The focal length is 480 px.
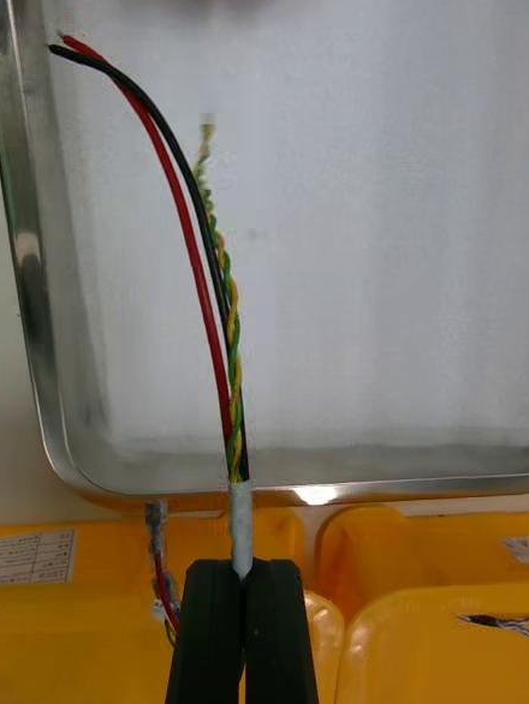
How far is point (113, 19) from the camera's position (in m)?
0.170

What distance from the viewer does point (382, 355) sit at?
0.228 metres

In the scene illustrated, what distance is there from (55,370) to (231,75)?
5.35 inches

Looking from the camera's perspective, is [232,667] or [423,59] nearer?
[232,667]

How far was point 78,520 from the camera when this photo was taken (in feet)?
0.802

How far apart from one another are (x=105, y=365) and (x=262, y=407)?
0.249 ft

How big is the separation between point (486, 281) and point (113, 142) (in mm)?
175

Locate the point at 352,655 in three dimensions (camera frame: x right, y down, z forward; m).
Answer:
(0.038, 0.132, 0.208)

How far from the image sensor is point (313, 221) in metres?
0.204

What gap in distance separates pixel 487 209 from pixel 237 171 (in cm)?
11.2

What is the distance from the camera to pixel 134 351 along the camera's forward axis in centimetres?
21.3

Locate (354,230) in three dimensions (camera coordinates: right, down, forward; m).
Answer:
(0.039, -0.053, 0.207)

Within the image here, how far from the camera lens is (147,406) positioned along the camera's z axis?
0.727ft

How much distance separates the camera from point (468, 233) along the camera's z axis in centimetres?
21.4

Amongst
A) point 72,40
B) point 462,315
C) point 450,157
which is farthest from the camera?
point 462,315

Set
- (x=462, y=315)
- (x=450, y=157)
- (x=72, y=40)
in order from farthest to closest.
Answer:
(x=462, y=315) → (x=450, y=157) → (x=72, y=40)

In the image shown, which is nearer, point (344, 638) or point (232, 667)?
point (232, 667)

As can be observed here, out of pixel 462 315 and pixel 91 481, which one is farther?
pixel 462 315

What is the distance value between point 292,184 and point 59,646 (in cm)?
21.1

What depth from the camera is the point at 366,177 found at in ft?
0.657

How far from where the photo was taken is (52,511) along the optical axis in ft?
0.789

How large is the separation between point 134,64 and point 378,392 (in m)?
0.176

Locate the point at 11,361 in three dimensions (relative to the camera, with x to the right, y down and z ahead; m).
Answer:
(-0.116, 0.004, 0.212)
